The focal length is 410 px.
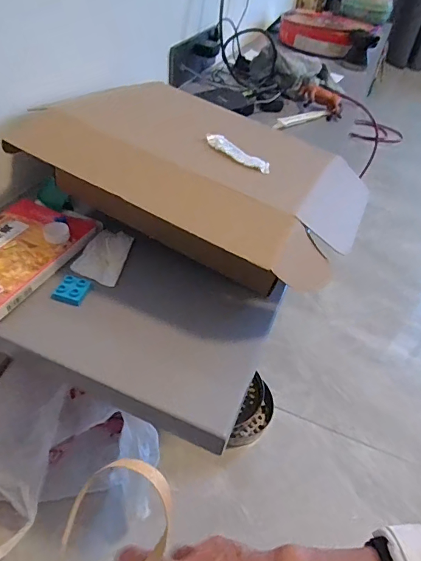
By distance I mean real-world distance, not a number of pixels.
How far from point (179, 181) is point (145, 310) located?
157 mm

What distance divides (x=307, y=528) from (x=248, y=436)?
15.7 cm

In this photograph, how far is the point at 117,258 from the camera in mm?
520

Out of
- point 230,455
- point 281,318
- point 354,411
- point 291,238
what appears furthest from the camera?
point 281,318

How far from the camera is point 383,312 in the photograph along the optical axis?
0.932 meters

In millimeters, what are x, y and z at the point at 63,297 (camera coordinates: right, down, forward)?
(-164, 19, 457)

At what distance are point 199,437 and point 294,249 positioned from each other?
21.0cm

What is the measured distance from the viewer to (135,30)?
98.3cm

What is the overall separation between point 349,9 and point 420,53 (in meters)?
0.870

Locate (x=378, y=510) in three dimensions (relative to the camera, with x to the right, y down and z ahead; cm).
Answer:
(26.1, 35.6, 63.5)

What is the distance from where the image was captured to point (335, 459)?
689 millimetres

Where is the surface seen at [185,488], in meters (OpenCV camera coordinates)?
(-0.038, 0.319, 0.629)

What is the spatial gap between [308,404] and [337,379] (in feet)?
0.316

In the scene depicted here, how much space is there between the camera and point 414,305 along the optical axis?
940 millimetres

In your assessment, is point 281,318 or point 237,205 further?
point 281,318

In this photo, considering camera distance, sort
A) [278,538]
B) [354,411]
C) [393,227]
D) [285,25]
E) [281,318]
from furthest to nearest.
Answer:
[285,25] → [393,227] → [281,318] → [354,411] → [278,538]

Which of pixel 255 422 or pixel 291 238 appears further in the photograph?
pixel 255 422

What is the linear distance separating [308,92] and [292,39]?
484 mm

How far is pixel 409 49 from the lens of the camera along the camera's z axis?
224.0cm

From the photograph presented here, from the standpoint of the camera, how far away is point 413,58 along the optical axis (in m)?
2.301

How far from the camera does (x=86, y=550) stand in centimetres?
57.9

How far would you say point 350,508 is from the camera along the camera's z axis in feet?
2.083

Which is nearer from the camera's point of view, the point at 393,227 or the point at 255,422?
the point at 255,422
